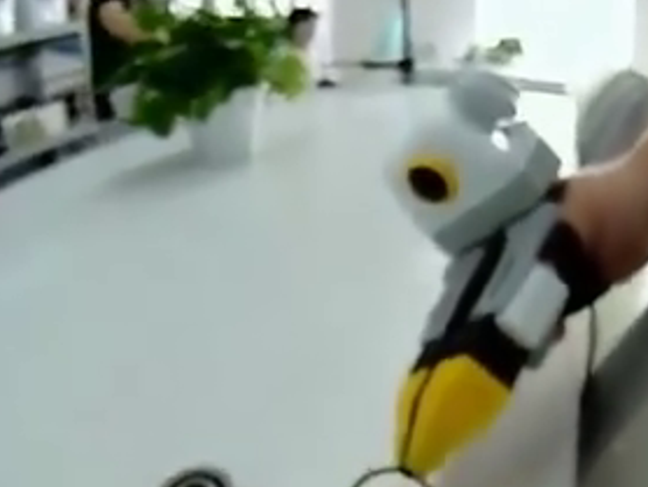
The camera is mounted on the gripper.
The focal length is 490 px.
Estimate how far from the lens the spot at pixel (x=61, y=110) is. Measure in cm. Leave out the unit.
236.0
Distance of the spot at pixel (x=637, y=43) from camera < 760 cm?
yep
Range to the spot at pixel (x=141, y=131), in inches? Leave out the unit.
56.1
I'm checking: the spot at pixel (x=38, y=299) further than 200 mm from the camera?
yep
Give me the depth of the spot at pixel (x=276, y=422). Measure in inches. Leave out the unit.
10.7
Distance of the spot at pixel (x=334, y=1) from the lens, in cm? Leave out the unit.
489.1
